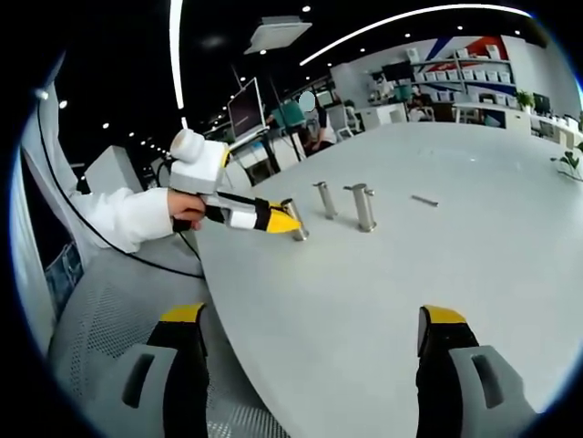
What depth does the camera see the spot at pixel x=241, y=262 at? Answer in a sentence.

From the viewpoint of this photo, the spot at pixel x=241, y=262 is 30.0cm away.

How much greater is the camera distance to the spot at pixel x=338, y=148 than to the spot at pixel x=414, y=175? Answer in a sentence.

The additional distance from the camera to the spot at pixel x=338, y=148, beyond the spot at pixel x=414, y=175, is 40.9cm.

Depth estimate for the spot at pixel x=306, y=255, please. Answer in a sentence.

From the lens, the spot at pixel x=306, y=255 is about 26.1cm away.

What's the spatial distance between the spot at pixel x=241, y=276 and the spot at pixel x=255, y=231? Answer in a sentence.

The estimated distance from the spot at pixel x=255, y=231 to the spot at pixel x=241, y=276 is 12.5cm.

